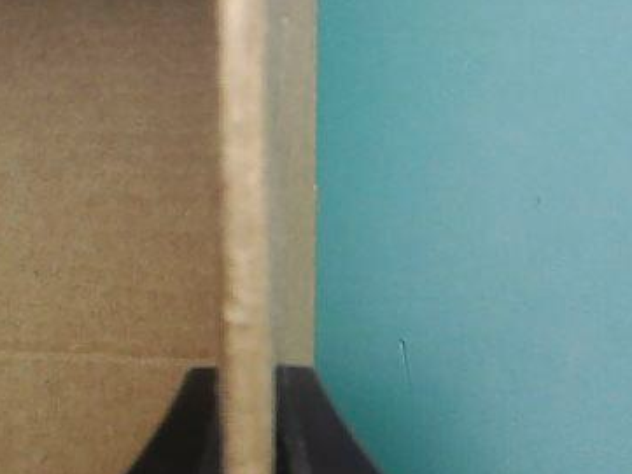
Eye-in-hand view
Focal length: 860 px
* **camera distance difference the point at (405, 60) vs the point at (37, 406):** 27.2 cm.
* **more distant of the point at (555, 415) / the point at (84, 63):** The point at (555, 415).
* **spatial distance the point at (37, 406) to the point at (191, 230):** 4.5 cm.
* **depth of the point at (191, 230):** 16.2 cm.
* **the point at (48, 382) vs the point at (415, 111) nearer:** The point at (48, 382).
